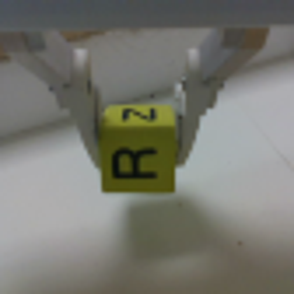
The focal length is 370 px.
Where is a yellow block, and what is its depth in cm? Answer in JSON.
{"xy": [138, 141], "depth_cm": 17.4}
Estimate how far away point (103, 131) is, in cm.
17.2
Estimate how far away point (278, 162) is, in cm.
22.1
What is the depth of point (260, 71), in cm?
29.3
